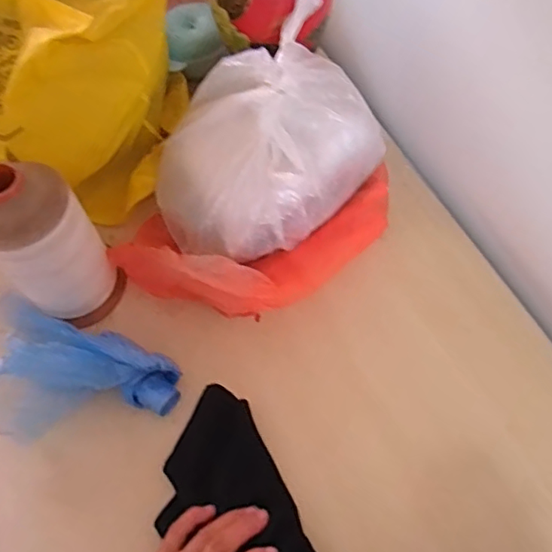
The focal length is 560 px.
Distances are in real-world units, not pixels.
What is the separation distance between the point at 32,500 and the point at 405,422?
14.56 inches

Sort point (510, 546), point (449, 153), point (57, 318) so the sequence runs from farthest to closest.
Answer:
point (449, 153)
point (57, 318)
point (510, 546)

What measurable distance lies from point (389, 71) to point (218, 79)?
272 mm

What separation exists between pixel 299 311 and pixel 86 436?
0.254 meters

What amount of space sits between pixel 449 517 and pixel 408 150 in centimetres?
45.1

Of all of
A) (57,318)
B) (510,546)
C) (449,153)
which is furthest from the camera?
(449,153)

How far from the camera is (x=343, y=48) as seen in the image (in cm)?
75.6

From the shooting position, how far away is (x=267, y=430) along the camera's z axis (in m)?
0.596

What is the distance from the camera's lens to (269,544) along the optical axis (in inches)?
19.90

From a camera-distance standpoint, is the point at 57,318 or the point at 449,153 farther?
the point at 449,153

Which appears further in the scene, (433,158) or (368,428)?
(433,158)

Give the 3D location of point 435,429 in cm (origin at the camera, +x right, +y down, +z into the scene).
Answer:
(15.5, 14.7, 56.3)

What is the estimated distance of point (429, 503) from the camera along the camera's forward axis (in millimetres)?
549

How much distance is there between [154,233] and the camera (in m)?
0.677

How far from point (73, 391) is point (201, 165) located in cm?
26.3

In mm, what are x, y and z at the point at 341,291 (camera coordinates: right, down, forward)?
(72, 15, 623)

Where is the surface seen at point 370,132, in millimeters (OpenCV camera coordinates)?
(101, -154, 584)

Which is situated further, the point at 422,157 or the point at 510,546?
the point at 422,157

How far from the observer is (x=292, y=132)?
1.866 feet

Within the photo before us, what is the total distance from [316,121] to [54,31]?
0.869 feet

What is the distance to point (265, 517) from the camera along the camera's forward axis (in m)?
0.521

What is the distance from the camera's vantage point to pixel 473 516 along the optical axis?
539 millimetres

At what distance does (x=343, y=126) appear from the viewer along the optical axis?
22.54 inches
